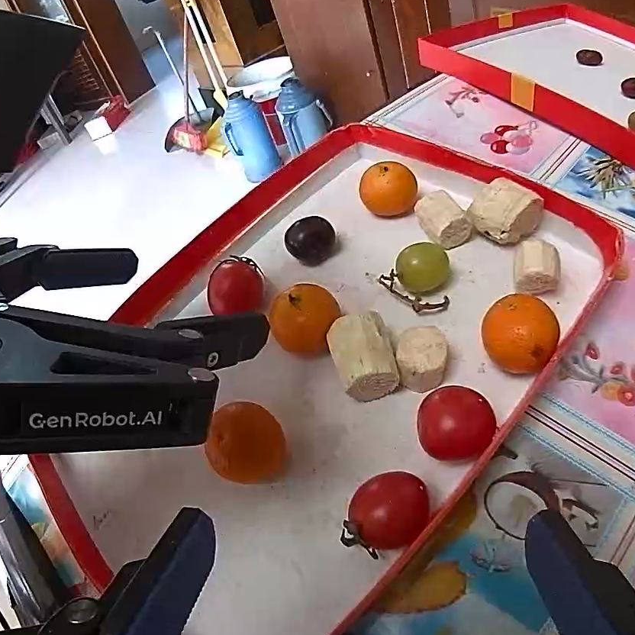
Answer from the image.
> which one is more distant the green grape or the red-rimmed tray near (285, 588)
green grape
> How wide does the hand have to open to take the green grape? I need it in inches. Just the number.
1.1
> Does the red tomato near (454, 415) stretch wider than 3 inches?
no
